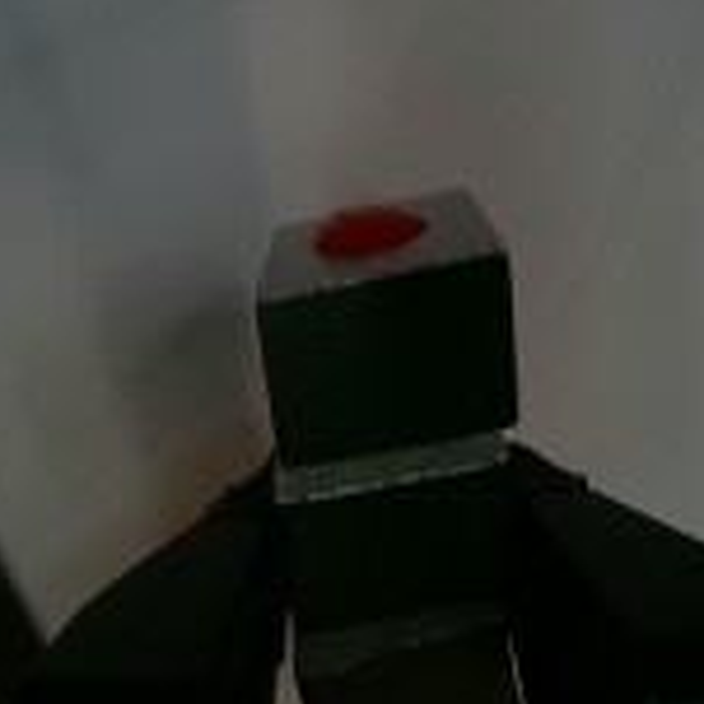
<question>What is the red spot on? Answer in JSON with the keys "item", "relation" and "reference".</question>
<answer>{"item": "red spot", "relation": "on", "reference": "grey top face of the dark block"}</answer>
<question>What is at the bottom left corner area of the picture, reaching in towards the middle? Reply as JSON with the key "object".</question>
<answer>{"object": "dark gripper finger"}</answer>
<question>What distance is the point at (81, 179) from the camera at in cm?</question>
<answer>Close to 19.2 cm.</answer>
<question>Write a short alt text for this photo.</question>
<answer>A dim close-up of dark blocks with grey edges between two dark gripper fingers, the top one marked with a red spot.</answer>
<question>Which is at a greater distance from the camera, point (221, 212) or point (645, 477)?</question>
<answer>Point (645, 477), it's more distant.</answer>
